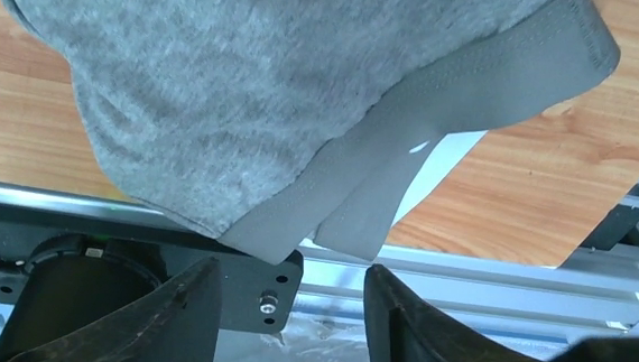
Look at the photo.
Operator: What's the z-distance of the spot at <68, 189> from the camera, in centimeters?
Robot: Somewhere near 21.0 centimeters.
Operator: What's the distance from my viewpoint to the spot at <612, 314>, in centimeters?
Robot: It's 28.8 centimeters away.
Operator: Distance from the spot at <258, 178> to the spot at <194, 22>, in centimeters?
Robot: ~6.2 centimeters
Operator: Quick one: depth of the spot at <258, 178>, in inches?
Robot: Maybe 7.0 inches.
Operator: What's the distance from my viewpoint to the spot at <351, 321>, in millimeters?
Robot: Approximately 287 millimeters.
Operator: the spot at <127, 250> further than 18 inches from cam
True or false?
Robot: False
